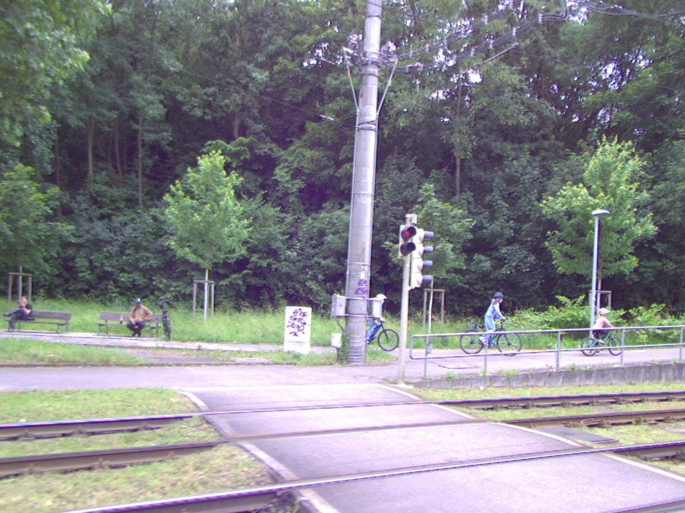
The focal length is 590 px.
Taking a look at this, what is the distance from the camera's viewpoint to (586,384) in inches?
498

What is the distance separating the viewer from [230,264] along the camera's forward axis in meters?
32.6

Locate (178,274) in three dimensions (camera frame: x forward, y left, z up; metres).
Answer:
(31.29, 8.94, -0.96)

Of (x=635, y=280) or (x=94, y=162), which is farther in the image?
(x=94, y=162)

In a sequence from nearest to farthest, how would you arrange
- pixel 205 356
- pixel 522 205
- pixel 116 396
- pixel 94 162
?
pixel 116 396
pixel 205 356
pixel 522 205
pixel 94 162

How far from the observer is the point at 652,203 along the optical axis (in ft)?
79.5

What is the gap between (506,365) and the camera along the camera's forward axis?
12865mm

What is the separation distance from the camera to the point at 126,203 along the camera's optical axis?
35.7 meters

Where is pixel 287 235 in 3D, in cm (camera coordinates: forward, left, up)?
(3483, 331, 118)

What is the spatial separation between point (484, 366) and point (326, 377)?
404 cm

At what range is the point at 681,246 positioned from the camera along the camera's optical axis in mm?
23328

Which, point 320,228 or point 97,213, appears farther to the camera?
point 97,213

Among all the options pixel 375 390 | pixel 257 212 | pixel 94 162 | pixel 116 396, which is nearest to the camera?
pixel 116 396

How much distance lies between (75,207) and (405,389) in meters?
26.6

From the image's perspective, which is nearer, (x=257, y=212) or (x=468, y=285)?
(x=468, y=285)

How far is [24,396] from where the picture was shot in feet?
25.3

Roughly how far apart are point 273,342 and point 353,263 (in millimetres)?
3078

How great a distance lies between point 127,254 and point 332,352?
20036 mm

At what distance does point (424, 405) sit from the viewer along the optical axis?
840cm

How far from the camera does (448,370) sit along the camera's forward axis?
40.2 feet

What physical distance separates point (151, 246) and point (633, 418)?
2693cm

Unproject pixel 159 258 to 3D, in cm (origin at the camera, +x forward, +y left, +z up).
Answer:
(3106, 989, -11)

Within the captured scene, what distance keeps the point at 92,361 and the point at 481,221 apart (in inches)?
765
